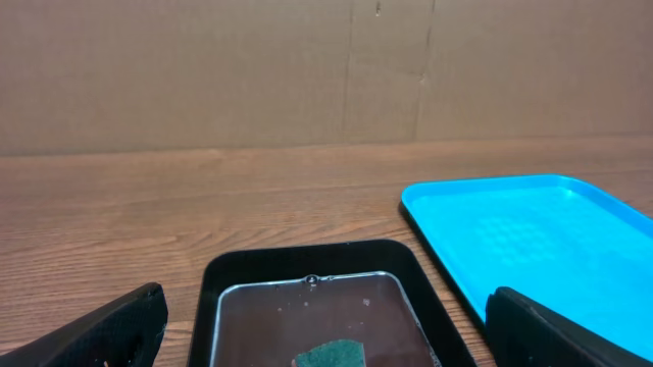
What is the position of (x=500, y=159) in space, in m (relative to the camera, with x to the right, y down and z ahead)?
(0.315, -0.045, 0.602)

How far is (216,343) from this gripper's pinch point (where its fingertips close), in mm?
210

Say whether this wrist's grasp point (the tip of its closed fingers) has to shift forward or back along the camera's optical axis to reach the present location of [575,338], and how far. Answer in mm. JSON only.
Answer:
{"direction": "back", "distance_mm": 31}

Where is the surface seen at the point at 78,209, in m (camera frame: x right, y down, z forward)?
(-0.319, 0.032, 0.420)

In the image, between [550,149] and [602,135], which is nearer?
[550,149]

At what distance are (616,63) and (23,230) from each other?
3.358 feet

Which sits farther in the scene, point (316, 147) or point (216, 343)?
point (316, 147)

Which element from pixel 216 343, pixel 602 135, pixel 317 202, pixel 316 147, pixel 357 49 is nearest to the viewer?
pixel 216 343

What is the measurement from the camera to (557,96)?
0.676 metres

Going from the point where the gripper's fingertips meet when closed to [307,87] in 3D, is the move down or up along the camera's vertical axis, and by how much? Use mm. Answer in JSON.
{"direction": "up", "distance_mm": 204}

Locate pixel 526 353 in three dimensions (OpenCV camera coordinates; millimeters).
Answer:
(48, 41, 79)

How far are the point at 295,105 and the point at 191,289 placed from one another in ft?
1.228

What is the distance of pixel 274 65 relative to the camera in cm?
55.5

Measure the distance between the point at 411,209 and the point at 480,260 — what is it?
0.100 m

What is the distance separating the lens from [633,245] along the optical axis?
392mm

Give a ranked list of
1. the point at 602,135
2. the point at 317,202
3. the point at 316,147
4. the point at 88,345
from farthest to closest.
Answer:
the point at 602,135
the point at 316,147
the point at 317,202
the point at 88,345

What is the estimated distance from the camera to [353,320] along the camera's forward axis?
0.288m

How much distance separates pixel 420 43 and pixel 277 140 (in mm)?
309

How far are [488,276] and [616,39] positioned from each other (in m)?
0.624

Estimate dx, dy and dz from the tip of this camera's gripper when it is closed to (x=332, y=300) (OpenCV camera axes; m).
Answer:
(0.005, 0.073, 0.211)

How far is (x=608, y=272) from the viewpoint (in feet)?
1.150

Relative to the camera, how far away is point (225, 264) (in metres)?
0.296

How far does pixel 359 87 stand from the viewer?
0.597 metres

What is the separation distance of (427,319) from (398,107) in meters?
0.436

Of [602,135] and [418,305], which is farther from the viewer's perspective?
[602,135]

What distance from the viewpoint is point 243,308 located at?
293mm

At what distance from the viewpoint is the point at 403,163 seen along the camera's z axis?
57.2 centimetres
